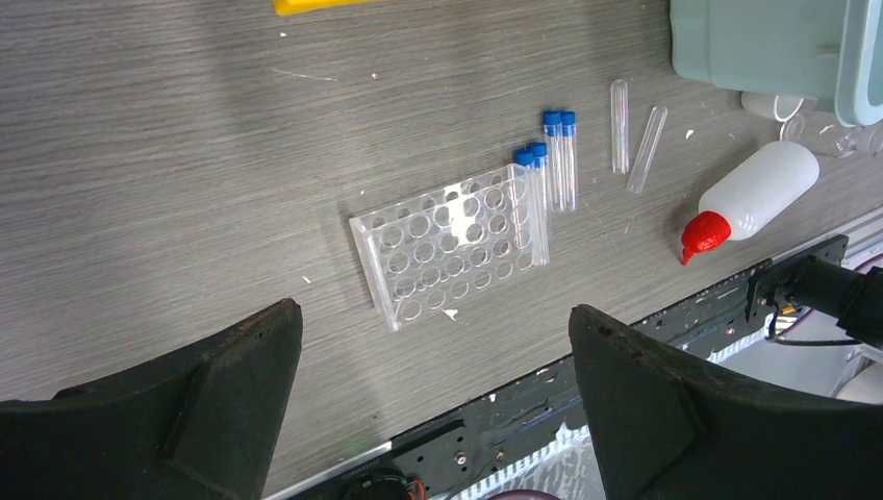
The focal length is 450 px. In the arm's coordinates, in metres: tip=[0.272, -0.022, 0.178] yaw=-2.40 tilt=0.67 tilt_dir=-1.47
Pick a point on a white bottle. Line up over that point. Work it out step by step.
White bottle: at (777, 174)
Spot straight below the gripper: (326, 201)
Offset right in the picture: about 0.416 m
Offset up in the picture: about -0.008 m (measured parallel to the ground, though from here the point appears above the landing spot)
Picture right, in the arm's axes = (cos(yaw), sin(yaw)) = (cos(-2.40), sin(-2.40)) = (-0.737, -0.675)
Picture up, in the arm's axes = (-sin(yaw), cos(yaw)) = (0.675, -0.737)
Move = offset right * picture right + offset up * picture up = 0.416 * (-0.737, -0.675) + (-0.008) * (0.675, -0.737) = (-0.312, -0.275) m
Target = tip + move = (0.272, -0.022) + (-0.312, -0.275) = (-0.040, -0.297) m
Length of the move = sqrt((-0.312)^2 + (-0.275)^2) = 0.416 m
Lined up already (within 0.02 m)? 0.416 >= 0.02, so no
